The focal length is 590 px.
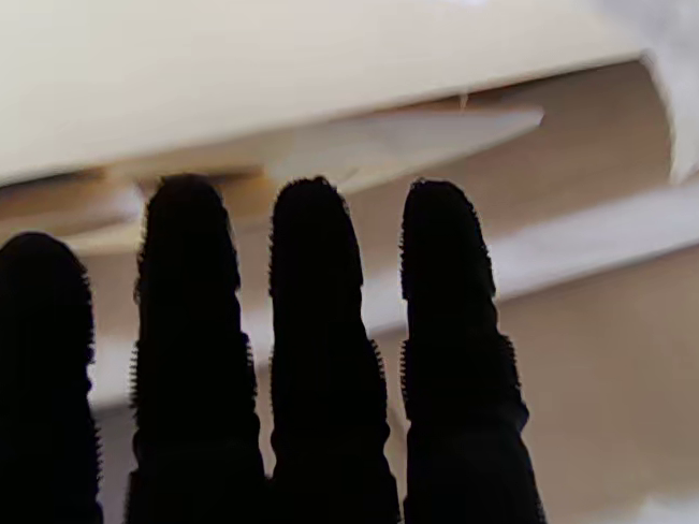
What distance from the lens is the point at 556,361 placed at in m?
0.530

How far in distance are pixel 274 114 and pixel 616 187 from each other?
322mm

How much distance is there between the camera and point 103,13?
250 mm

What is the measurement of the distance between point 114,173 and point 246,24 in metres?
0.278

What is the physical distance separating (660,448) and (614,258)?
0.546 ft

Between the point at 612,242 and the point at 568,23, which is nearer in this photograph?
the point at 568,23

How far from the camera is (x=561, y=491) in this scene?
19.79 inches

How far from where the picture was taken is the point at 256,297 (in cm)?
56.7

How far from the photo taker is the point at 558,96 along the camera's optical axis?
55.6 centimetres

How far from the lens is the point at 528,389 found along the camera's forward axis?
20.73 inches

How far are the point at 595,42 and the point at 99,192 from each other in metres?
0.426

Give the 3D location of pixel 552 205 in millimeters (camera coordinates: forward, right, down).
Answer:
(533, 188, -53)

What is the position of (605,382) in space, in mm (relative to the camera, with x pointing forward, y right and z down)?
(521, 228, 107)

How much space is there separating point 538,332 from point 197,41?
39.2 cm

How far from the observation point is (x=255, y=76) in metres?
0.355

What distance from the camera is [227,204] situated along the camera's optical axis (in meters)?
0.568

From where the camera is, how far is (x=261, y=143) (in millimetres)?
520

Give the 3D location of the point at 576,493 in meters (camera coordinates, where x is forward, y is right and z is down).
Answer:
(0.500, 0.192, 0.195)

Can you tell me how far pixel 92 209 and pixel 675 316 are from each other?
0.532 meters

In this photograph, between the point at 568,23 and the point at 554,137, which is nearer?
the point at 568,23
